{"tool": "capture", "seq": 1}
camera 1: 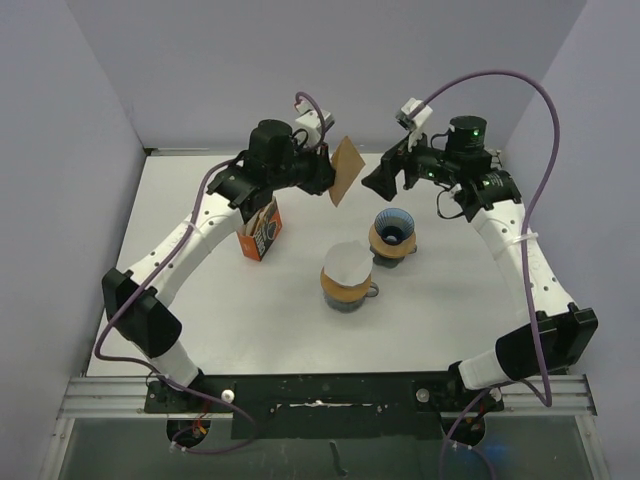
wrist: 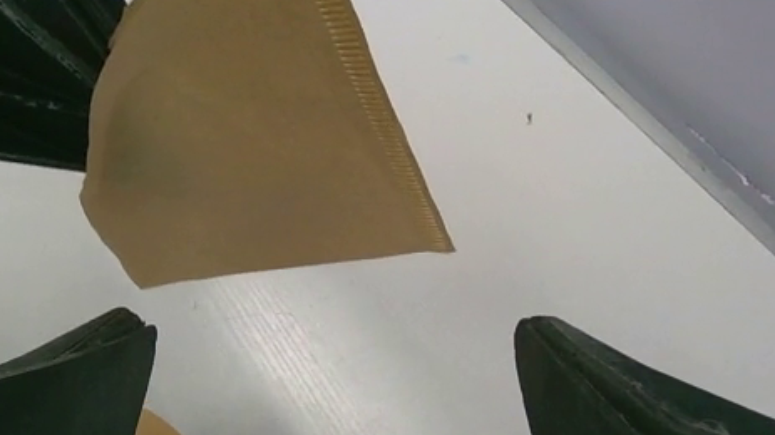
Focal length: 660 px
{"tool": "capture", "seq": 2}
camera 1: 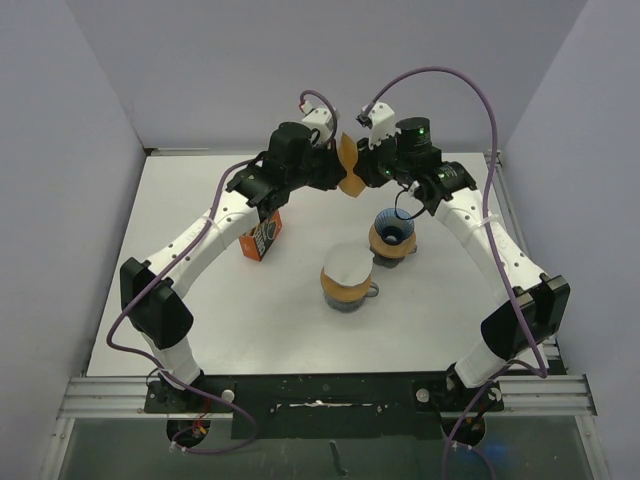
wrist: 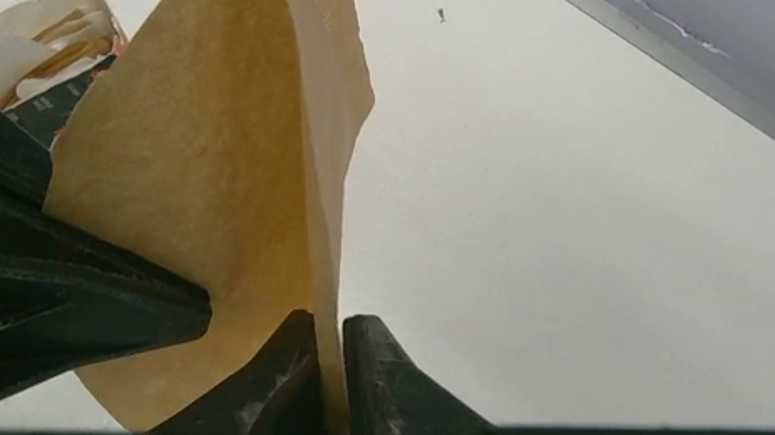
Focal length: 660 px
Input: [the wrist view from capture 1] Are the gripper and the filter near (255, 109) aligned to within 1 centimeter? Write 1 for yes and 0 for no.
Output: 0
